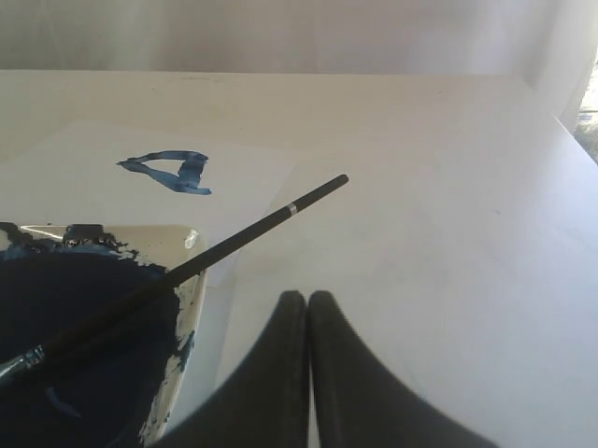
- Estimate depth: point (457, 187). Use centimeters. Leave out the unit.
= 45.2
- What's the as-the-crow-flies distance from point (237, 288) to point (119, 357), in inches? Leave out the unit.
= 3.6
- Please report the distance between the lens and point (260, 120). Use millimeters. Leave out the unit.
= 578
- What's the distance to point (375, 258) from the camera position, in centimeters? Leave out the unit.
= 36.9
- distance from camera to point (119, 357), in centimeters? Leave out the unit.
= 29.1
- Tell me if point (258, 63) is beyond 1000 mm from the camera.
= No
